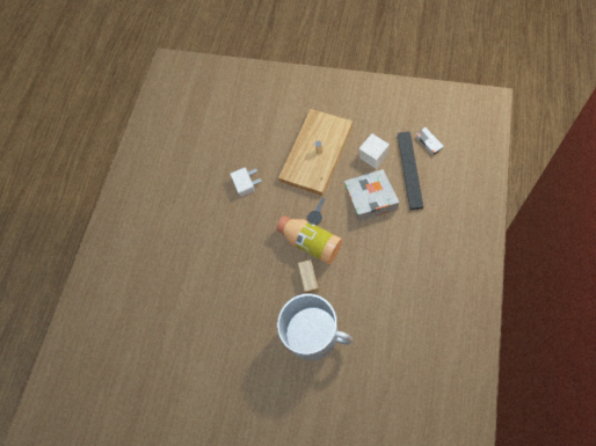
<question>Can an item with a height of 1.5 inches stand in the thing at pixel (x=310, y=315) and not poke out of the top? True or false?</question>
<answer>True.</answer>
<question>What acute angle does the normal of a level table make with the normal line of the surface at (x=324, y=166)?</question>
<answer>1°.</answer>
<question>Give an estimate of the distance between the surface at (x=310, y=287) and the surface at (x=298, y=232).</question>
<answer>3.7 inches.</answer>
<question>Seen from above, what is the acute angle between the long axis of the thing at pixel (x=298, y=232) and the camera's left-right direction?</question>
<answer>31°.</answer>
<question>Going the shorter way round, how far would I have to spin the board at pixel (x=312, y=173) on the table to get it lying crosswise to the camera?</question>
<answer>68°.</answer>
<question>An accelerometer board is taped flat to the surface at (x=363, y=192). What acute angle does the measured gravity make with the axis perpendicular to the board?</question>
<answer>22°.</answer>
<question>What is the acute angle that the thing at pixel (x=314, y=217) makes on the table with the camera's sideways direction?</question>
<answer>56°.</answer>
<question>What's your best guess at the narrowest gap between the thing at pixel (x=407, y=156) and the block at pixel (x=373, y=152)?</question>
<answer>0.9 inches.</answer>
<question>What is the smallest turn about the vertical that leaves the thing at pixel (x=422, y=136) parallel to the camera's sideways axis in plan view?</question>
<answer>56°.</answer>
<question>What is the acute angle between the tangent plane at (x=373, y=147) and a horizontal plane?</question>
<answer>1°.</answer>
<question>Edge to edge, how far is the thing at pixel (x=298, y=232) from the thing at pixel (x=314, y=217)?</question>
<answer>0.5 inches.</answer>
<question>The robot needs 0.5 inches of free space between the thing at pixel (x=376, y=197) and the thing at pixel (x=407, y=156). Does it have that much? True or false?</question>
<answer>True.</answer>
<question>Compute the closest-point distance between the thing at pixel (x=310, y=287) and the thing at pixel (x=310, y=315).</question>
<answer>0.9 inches.</answer>
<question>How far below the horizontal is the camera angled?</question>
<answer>68°.</answer>
